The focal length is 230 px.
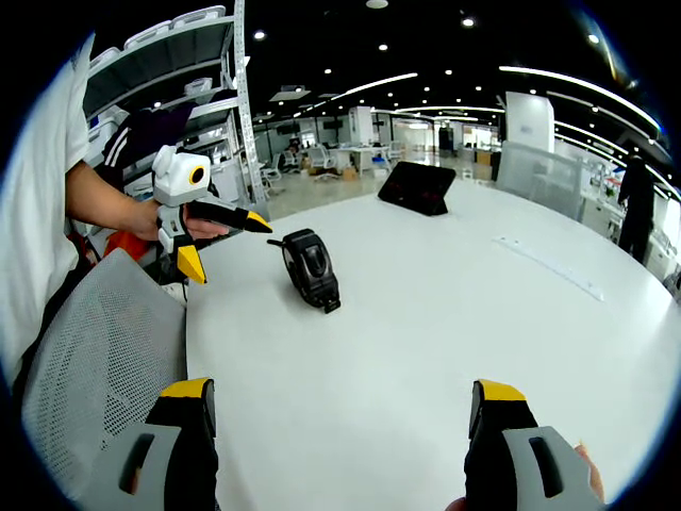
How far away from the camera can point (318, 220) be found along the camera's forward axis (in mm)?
549

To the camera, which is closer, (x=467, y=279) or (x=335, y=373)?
(x=335, y=373)

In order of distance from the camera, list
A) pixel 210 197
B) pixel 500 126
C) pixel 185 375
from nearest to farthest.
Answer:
pixel 185 375
pixel 210 197
pixel 500 126

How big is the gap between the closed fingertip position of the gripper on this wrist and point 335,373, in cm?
8.5

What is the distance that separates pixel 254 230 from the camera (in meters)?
0.322

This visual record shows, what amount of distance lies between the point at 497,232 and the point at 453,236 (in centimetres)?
12.5

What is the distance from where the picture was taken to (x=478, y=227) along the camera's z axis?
44.1 centimetres

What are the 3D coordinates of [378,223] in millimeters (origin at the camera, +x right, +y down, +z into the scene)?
(77, -107, 494)

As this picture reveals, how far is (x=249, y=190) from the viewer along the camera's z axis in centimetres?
116.0

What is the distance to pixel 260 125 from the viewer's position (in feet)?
14.852

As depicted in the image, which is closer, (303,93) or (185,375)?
(185,375)

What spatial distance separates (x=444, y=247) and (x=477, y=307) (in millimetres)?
158

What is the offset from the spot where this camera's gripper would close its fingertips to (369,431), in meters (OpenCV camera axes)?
(0.017, 0.069, 0.023)

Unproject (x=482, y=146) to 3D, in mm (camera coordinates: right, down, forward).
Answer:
(3438, -3084, 4178)

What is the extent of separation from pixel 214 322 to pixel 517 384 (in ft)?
1.239

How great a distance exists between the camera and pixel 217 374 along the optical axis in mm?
202

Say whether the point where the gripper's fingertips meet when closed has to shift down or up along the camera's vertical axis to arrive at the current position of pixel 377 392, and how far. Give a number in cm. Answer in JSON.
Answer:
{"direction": "down", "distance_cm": 4.7}

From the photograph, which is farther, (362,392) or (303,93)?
(303,93)

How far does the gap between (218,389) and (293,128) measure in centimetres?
607.5

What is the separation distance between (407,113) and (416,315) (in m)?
6.333

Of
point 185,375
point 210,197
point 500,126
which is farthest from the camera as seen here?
point 500,126

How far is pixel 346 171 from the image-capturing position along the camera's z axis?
14.404ft

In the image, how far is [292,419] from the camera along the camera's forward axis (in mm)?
161

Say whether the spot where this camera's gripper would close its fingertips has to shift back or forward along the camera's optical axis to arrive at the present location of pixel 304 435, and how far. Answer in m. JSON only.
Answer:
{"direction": "forward", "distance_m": 0.023}

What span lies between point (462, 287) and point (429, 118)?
630.7 cm

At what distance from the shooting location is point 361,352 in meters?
0.219

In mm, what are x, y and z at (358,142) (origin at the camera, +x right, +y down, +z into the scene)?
(354, -3204, 4957)
